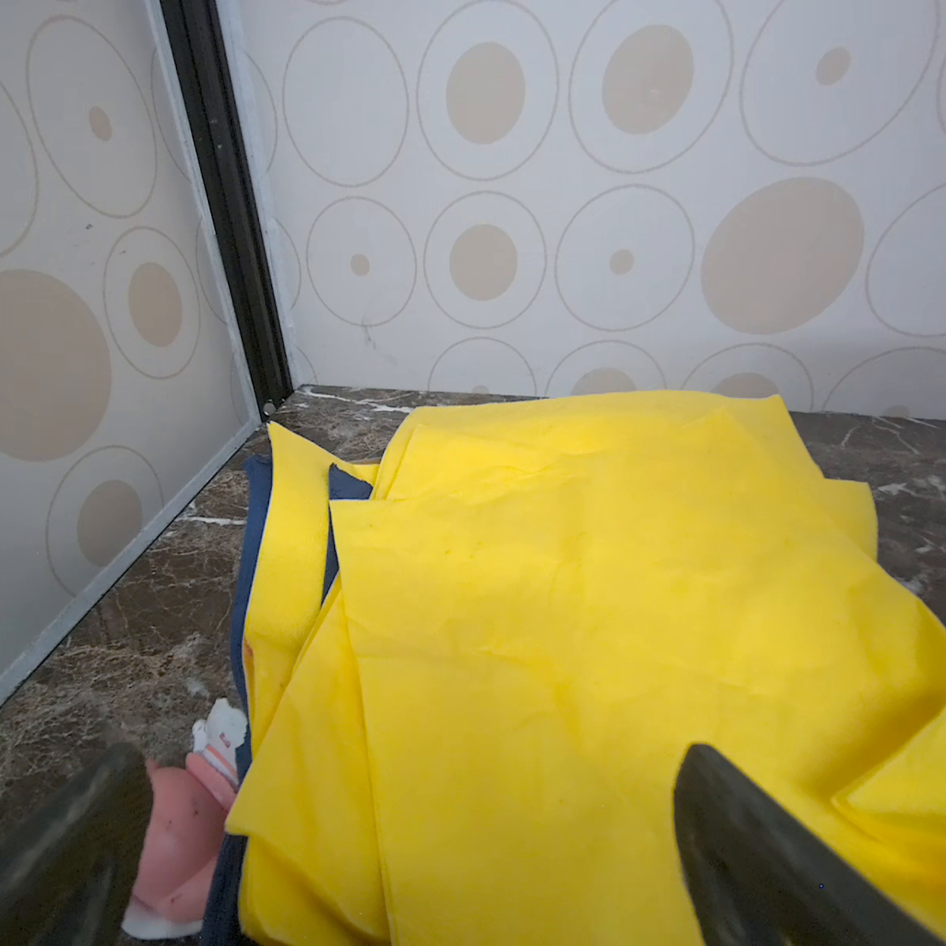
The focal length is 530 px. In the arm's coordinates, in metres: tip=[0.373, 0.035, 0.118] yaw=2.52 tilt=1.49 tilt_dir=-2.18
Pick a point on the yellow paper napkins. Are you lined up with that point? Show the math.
Yellow paper napkins: pixel (604, 655)
Going straight down, the gripper lands at: (428, 924)
Gap right in the image: about 0.063 m
Gap up in the image: about 0.072 m
Image right, in the arm's axes = (cos(yaw), sin(yaw)) = (cos(2.52), sin(2.52)) = (-0.813, 0.582)
Image up, in the arm's axes = (-sin(yaw), cos(yaw)) = (-0.582, -0.813)
Move = gap right * image right + gap up * image up = 0.063 * (-0.813, 0.582) + 0.072 * (-0.582, -0.813) = (-0.093, -0.022) m
Target = tip + move = (0.373, 0.035) + (-0.093, -0.022) = (0.280, 0.013) m
Distance to move = sqrt((-0.093)^2 + (-0.022)^2) = 0.096 m
Lined up (within 0.02 m)? 0.096 >= 0.02, so no
